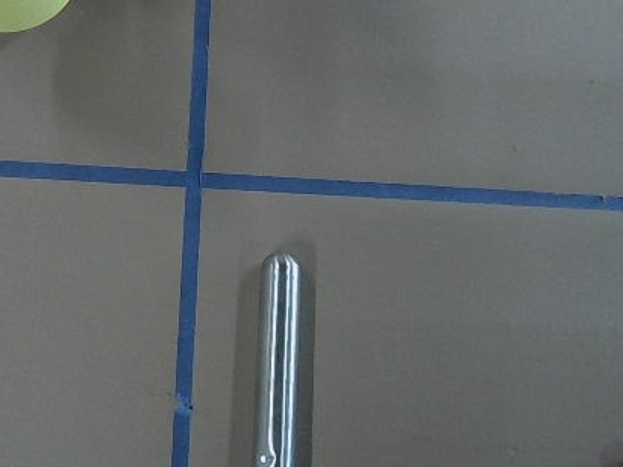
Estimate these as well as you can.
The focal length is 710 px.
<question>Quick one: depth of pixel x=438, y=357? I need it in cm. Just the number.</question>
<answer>44.3</answer>
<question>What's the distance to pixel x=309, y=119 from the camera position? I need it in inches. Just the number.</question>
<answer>17.5</answer>
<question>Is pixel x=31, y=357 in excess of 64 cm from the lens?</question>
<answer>No</answer>
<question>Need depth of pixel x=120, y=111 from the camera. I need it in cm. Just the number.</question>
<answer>42.4</answer>
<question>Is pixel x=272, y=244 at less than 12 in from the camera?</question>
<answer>No</answer>
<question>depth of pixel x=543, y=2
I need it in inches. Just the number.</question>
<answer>18.8</answer>
